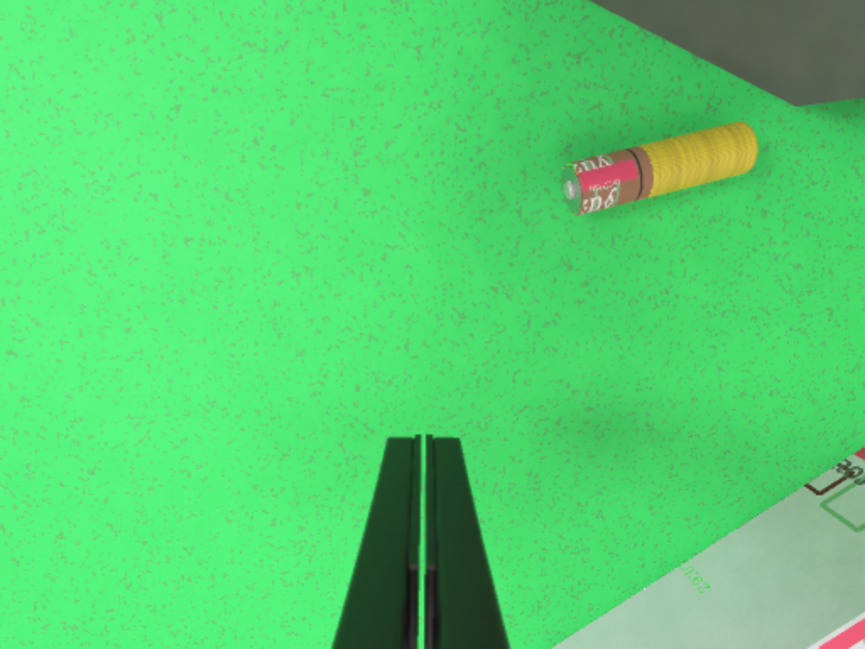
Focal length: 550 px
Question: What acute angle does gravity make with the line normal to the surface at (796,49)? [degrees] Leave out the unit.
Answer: 90

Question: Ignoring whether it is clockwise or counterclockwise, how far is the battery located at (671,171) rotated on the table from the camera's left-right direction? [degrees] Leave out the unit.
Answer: 13

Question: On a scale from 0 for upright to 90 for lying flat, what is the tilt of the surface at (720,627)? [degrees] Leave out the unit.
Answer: 0

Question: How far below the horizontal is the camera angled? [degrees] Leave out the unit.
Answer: 72

